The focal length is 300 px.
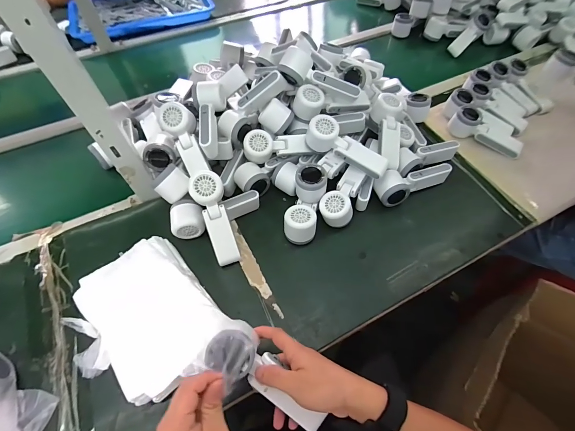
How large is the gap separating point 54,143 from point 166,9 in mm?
1163

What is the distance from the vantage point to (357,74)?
2.150 feet

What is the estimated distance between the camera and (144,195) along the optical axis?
1.960ft

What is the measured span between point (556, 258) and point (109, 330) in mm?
961

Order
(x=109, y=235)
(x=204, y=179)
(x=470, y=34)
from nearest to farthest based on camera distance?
1. (x=204, y=179)
2. (x=109, y=235)
3. (x=470, y=34)

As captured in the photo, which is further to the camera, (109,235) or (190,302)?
(109,235)

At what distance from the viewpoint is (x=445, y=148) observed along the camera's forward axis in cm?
62.6

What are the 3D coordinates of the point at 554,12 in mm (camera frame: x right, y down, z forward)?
(798, -606, 867)

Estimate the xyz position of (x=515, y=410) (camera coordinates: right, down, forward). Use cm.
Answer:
(74.4, 63.8, 92.4)

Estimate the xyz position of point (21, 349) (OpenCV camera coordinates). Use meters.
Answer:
(-0.416, 0.211, 0.476)

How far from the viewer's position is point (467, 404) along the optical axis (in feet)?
1.79

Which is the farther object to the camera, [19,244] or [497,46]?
[497,46]

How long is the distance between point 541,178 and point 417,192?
1.000 ft

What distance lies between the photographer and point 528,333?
97.5cm

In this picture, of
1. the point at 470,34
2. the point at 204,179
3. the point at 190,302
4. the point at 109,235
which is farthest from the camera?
the point at 470,34

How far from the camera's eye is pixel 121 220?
1.895 ft

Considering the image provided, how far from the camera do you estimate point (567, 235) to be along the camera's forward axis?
668 millimetres

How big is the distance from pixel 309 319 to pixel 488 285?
34.38 inches

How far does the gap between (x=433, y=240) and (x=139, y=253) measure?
0.53 metres

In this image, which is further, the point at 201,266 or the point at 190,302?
the point at 201,266

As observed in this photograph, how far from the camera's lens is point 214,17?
3.585 ft

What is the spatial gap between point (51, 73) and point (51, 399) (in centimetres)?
44.5

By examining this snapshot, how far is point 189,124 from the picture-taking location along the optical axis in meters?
0.56
